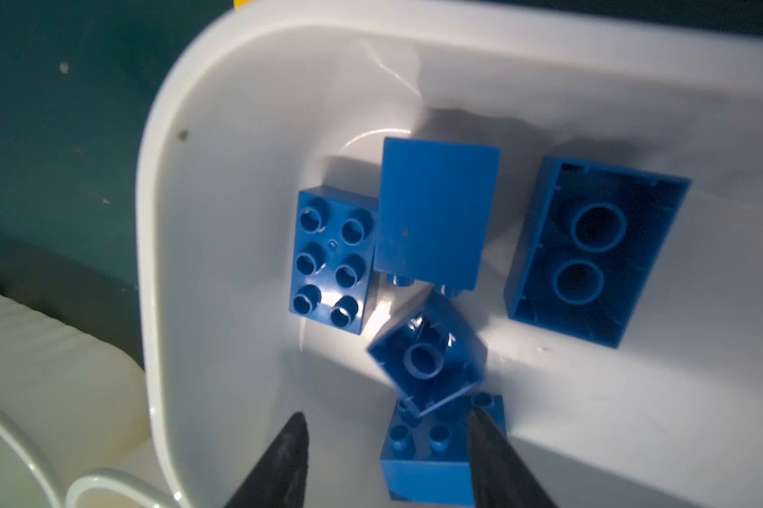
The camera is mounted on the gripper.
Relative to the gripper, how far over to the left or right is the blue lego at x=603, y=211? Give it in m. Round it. 0.07 m to the right
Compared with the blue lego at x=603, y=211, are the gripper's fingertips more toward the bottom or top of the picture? bottom
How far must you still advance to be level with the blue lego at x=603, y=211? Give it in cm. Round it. 2 cm
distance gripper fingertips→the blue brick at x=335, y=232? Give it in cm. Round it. 6 cm
